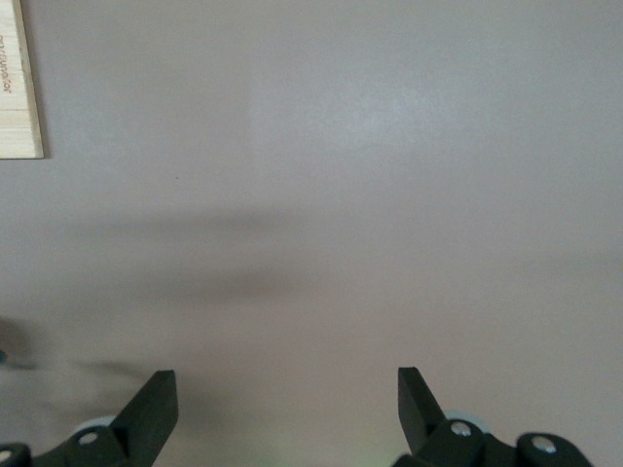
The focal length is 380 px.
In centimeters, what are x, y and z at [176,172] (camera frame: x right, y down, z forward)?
(-19.6, -8.9, 53.8)

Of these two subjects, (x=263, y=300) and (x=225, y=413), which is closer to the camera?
(x=263, y=300)

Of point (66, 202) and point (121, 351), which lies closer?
point (66, 202)

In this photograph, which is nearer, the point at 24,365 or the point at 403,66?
the point at 403,66

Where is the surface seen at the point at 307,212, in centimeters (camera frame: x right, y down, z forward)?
(-1.0, -3.3, 55.1)

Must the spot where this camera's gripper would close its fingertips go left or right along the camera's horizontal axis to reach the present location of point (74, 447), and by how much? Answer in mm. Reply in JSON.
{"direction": "left", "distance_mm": 56}

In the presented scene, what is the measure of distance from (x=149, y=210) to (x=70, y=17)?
273mm

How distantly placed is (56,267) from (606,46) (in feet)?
2.776

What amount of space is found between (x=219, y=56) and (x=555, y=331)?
0.651m

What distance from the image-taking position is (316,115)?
0.524 m

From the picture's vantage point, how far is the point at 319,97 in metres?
0.520

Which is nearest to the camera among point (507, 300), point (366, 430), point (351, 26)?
point (351, 26)

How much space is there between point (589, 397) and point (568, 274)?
8.68 inches

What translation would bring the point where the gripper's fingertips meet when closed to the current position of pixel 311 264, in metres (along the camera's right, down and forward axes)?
(0.008, -0.016, 0.403)

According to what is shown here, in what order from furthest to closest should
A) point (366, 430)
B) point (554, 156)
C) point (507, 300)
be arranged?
point (366, 430) → point (507, 300) → point (554, 156)

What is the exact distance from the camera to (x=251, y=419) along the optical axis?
61.8 cm

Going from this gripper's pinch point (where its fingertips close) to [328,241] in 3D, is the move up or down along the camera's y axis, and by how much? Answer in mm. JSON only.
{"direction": "up", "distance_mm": 50}

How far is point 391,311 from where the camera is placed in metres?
0.583

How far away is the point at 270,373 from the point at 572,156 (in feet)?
1.836

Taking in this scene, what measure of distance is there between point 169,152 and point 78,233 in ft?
0.609

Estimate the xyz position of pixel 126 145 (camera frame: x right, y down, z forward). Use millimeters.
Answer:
(-266, -127, 530)

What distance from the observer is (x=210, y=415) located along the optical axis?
61.6cm

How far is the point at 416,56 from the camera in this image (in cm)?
51.1

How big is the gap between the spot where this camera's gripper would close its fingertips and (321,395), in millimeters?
490

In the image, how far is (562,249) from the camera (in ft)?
1.856

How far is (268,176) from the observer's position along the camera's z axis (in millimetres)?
540

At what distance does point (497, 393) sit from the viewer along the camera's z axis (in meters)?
0.613
